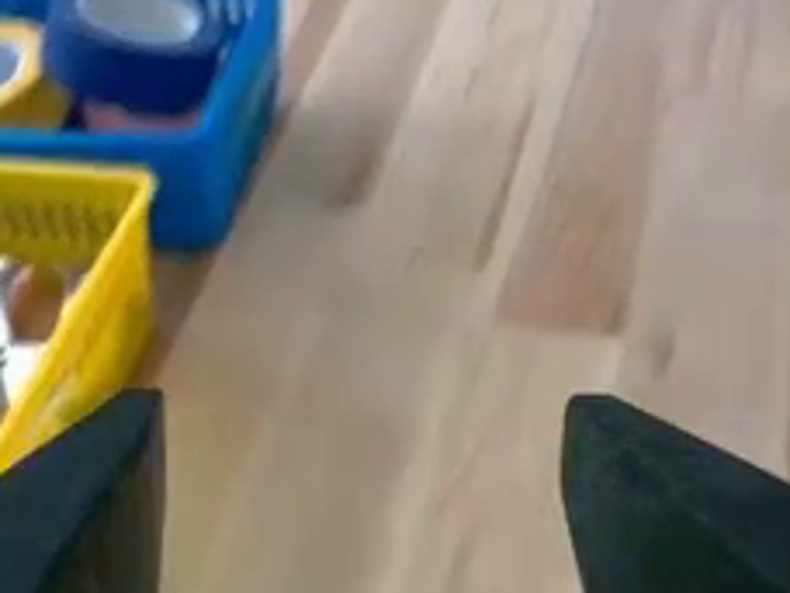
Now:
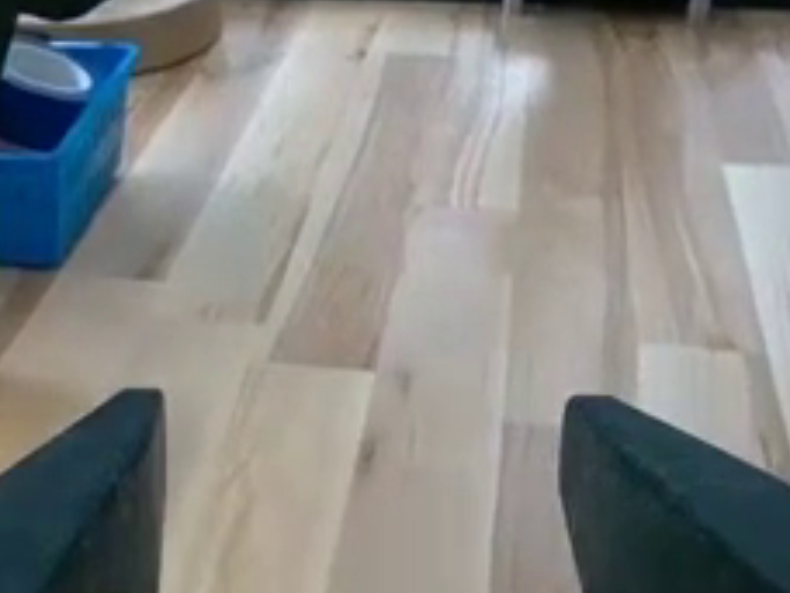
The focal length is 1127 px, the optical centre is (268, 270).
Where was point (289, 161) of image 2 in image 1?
[506, 38]
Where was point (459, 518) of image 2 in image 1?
hidden
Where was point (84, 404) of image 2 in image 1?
[280, 382]
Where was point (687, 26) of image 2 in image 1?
out of view
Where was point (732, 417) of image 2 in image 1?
out of view
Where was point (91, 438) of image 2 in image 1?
on the gripper
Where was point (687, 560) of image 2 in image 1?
on the gripper
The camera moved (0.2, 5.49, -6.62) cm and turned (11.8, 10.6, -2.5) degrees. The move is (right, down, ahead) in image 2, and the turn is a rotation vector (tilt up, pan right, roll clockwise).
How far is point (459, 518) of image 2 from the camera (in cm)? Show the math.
Same point in image 1: hidden, so can't triangulate
Depth by eye ≈ 33.1 cm
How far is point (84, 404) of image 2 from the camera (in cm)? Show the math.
Same point in image 1: (280, 382)
Lens distortion: small
With the camera's turn undone = (280, 382) rotated by (-11.8, -10.6, 2.5) degrees = (54, 625)
Parallax in y = 625 - 404 = 221 px
Pixels from centre = 625 - 270 = 355 px
Depth = (focal length · move down - pixels from centre · move ahead) / parallax = (1127 · 5.49 - 355 · (-6.62)) / 221 = (6187.23 - (-2350.1)) / 221 = 8537.33 / 221 = 38.6 cm
